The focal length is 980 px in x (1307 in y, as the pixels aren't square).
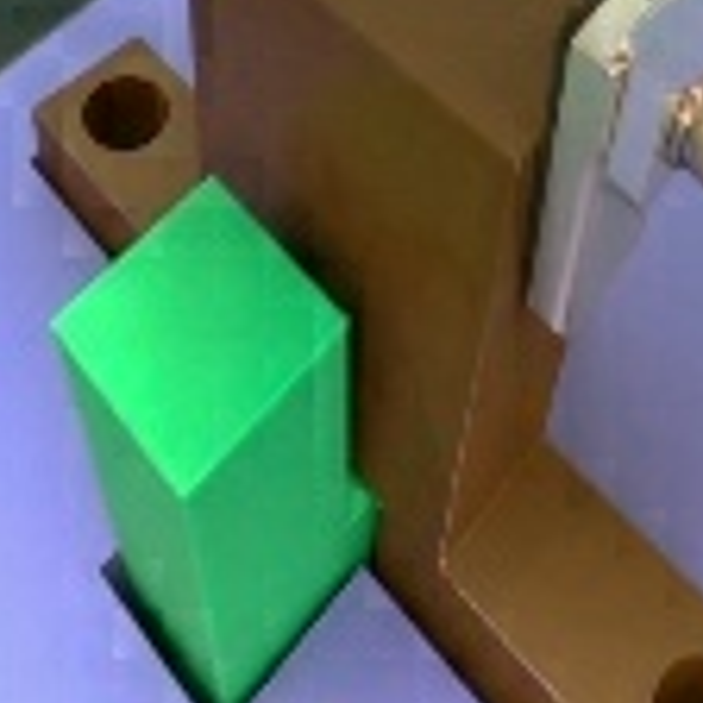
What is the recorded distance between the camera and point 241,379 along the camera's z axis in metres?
0.132

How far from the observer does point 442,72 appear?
0.119 meters

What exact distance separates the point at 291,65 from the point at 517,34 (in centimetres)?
3.2

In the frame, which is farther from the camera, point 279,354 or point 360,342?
point 360,342

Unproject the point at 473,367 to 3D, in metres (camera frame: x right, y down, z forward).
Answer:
(0.017, 0.002, 0.135)

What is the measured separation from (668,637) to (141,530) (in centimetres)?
8.7

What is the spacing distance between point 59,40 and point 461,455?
0.147 meters

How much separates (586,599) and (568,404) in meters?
0.038

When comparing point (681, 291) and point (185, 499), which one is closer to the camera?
point (185, 499)

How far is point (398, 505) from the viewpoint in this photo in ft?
0.551

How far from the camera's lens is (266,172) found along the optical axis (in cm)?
15.3

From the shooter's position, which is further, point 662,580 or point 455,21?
point 662,580

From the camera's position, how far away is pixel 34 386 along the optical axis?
19.6cm

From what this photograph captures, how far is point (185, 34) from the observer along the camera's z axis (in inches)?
9.52

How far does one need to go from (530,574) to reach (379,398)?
36mm

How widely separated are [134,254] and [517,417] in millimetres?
64

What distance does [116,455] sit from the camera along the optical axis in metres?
0.141

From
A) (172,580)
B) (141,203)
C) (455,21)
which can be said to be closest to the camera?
(455,21)

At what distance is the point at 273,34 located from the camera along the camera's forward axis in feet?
0.445

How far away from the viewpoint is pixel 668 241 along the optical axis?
0.213 metres

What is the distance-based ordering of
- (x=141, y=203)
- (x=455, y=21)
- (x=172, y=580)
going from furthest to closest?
1. (x=141, y=203)
2. (x=172, y=580)
3. (x=455, y=21)

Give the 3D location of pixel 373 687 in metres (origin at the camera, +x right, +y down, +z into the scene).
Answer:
(0.004, 0.043, 0.169)

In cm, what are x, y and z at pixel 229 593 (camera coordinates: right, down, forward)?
(-1.8, 2.7, 14.7)
